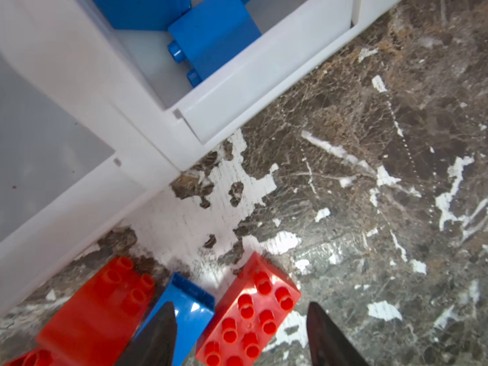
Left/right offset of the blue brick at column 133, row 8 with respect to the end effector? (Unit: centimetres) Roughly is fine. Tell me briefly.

Maybe 5 centimetres to the left.

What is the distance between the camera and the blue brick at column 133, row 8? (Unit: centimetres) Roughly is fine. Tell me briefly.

Around 11 centimetres.

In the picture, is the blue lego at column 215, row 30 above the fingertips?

Yes.

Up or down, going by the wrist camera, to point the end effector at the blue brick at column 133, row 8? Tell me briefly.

Nudge it up.

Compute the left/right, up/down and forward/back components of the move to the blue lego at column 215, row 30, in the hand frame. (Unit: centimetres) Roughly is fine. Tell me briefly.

Approximately 1 centimetre to the left, 10 centimetres up and 7 centimetres forward.

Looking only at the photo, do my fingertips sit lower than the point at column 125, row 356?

No.

